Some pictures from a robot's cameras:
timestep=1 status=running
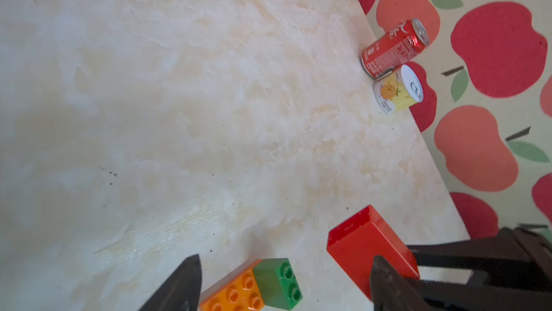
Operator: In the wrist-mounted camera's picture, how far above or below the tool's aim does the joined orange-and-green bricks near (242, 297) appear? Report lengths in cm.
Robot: down 13.3 centimeters
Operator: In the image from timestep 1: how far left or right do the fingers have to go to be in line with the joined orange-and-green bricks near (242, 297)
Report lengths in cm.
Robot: left 3.7 centimeters
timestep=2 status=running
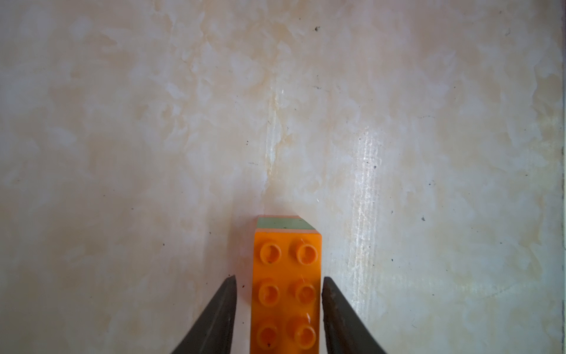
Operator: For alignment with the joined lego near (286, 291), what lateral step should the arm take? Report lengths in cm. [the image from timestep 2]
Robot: right 0.3 centimeters
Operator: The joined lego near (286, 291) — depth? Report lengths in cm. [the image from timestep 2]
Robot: 8.8 centimeters
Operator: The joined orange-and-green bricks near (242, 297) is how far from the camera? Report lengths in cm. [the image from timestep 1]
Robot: 21.4 centimeters
